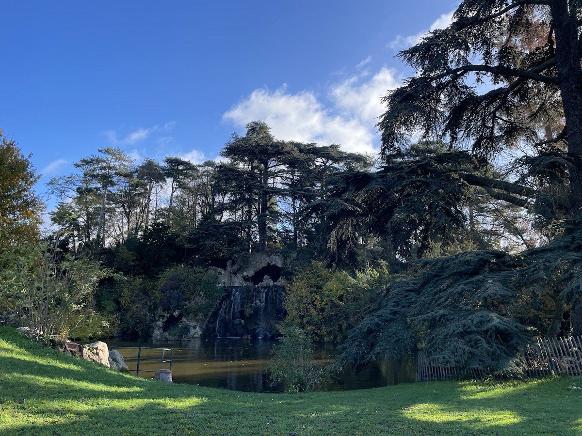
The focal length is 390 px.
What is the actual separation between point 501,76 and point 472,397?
9.67 meters

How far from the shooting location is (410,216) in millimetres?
9086

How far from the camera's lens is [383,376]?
14.8m

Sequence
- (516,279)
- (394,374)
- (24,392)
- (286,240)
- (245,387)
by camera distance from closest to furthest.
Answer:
(24,392) < (516,279) < (245,387) < (394,374) < (286,240)

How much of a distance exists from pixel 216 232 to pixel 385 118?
23.5m

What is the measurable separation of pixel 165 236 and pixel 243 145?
11064 mm

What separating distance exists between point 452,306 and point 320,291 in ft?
63.6

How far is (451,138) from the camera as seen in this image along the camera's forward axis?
40.5 ft

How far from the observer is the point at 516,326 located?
7094mm

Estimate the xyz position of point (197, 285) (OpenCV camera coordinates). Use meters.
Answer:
(-7.65, 5.51, 31.52)

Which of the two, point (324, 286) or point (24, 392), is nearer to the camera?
point (24, 392)

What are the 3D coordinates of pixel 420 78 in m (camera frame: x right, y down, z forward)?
(3.44, -3.71, 10.25)

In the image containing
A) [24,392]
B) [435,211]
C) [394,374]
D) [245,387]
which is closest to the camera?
[24,392]

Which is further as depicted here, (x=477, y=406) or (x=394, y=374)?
(x=394, y=374)

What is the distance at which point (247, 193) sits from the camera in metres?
33.3

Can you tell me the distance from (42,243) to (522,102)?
15426 mm

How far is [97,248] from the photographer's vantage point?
3095cm

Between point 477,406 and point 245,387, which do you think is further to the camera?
point 245,387

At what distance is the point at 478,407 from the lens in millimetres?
6824

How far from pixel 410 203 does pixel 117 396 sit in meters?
7.30

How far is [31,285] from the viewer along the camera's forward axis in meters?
10.9

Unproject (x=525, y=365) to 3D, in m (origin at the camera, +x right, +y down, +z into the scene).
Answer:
(5.05, 3.17, 8.34)

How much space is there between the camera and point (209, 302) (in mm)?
31062
